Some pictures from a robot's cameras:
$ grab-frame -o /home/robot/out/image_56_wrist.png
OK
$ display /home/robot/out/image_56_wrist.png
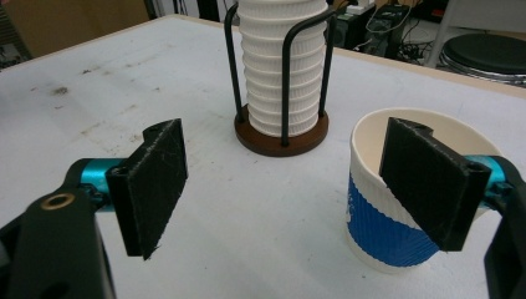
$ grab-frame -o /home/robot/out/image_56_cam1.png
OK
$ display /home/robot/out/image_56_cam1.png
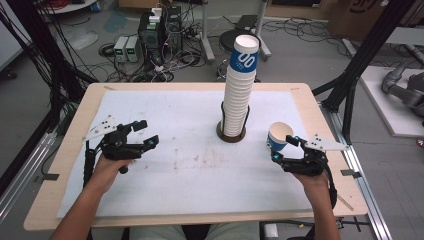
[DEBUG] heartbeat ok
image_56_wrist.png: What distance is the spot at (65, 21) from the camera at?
~62.3 inches
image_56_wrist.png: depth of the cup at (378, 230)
~6.0 inches
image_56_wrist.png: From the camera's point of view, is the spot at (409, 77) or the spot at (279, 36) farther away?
the spot at (409, 77)
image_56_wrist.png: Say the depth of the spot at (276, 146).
~10.7 inches
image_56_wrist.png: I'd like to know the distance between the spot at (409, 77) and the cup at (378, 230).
~12.1 inches
